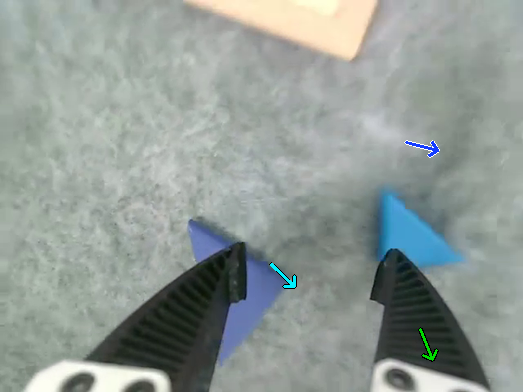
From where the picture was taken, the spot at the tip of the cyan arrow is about 16 centimeters away.
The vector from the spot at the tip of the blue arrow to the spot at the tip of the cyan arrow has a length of 8 centimeters.
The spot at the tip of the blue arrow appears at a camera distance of 15 centimeters.
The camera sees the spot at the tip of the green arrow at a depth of 8 centimeters.
